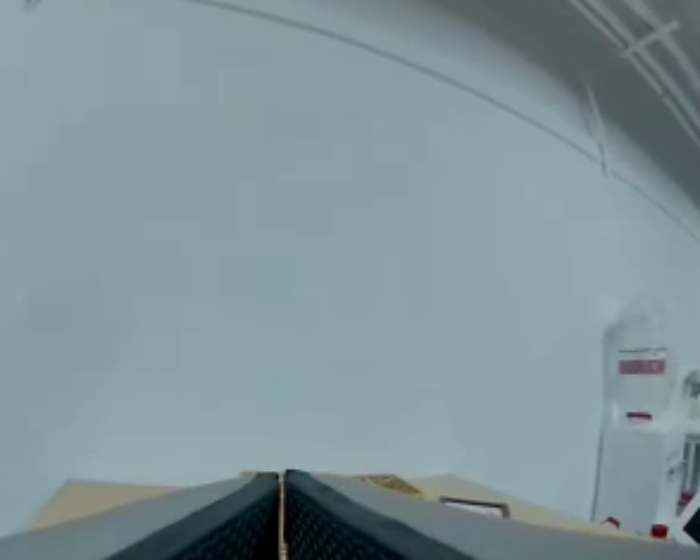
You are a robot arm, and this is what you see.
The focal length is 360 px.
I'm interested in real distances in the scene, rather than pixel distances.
Measure the spot at pixel (58, 249) to the spot at pixel (505, 89), straight line.
=> 1.784 m
Determine whether the spot at pixel (505, 89) is positioned at a distance of less than 0.7 m from the camera.
=> no
Which object, the spot at pixel (60, 499) or the spot at pixel (529, 20), has more distance to the camera?
=> the spot at pixel (529, 20)
How far is the spot at pixel (60, 499) from the spot at pixel (529, 20)?
=> 2.919 m
